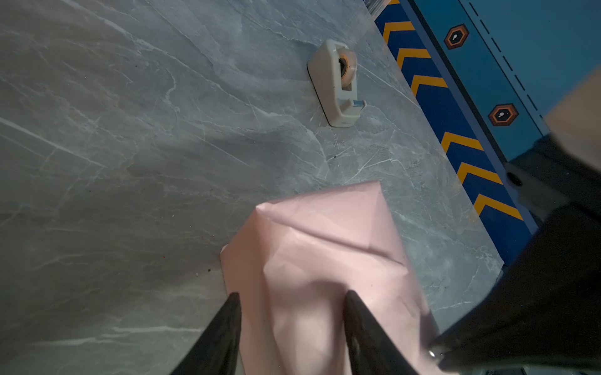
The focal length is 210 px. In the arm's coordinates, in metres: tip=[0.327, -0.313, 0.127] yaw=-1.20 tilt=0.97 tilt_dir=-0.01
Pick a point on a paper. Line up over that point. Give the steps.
Paper: at (315, 245)
Going straight down, the gripper lands at: (291, 305)
Gap right in the image ≈ 0.003 m
Gap up in the image ≈ 0.022 m
Image right, in the arm's axes = (cos(yaw), sin(yaw)) = (cos(-1.20), sin(-1.20)) = (0.362, -0.932)
Image up, in the arm's axes = (-sin(yaw), cos(yaw)) = (0.932, 0.362)
Move = gap right · image right + gap up · image up = 0.003 · (0.362, -0.932) + 0.022 · (0.932, 0.362) = (0.022, 0.005) m
Goal = tip + move = (0.327, -0.313) + (0.022, 0.005) = (0.349, -0.308) m
Distance to move = √(0.022² + 0.005²) = 0.023 m
Lined up before moving (within 0.02 m)? 0.023 ≥ 0.02, so no
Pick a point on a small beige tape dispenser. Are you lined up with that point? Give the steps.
Small beige tape dispenser: at (332, 63)
Going straight down, the gripper lands at: (291, 305)
Gap right in the image ≈ 0.107 m
Gap up in the image ≈ 0.283 m
Image right, in the arm's axes = (cos(yaw), sin(yaw)) = (cos(-1.20), sin(-1.20)) = (0.362, -0.932)
Image up, in the arm's axes = (-sin(yaw), cos(yaw)) = (0.932, 0.362)
Move = gap right · image right + gap up · image up = 0.107 · (0.362, -0.932) + 0.283 · (0.932, 0.362) = (0.302, 0.003) m
Goal = tip + move = (0.327, -0.313) + (0.302, 0.003) = (0.629, -0.310) m
Distance to move = √(0.302² + 0.003²) = 0.302 m
Lined up (within 0.02 m)? 0.302 ≥ 0.02, so no
